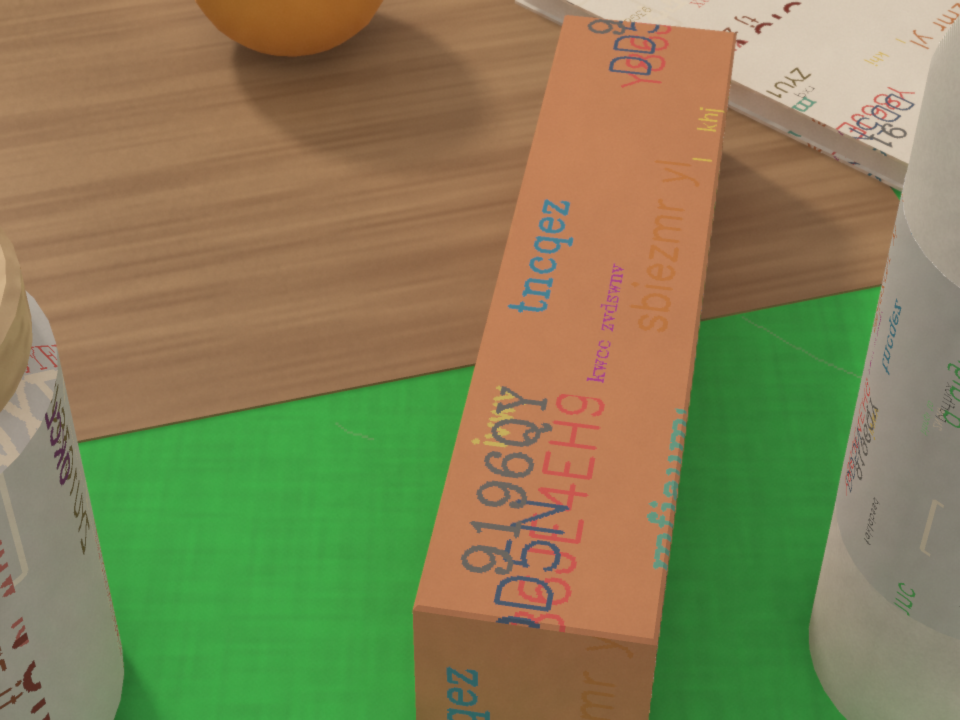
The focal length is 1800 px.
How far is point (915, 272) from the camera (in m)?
0.287
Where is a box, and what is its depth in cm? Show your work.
Position in the image: (580, 391)
Edge pixels: (476, 363), (690, 390)
Size in pixels = sqrt((690 - 476)^2 + (390 - 363)^2) = 216 px
Physical size ≈ 4.4 cm
Depth = focal length * physical size / size in pixels = 1800 * 4.4 / 216 = 36.7 cm
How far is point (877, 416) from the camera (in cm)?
31.2
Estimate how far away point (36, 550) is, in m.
0.299
